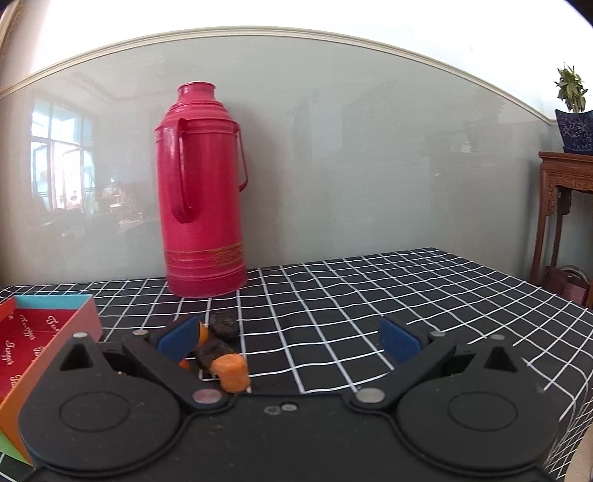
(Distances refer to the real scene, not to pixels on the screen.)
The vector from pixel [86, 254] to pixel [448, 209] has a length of 90.9 centimetres.
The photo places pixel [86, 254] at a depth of 48.6 centimetres.
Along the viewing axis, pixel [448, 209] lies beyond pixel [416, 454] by 62.9 centimetres.
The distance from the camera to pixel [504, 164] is 69.7 centimetres.
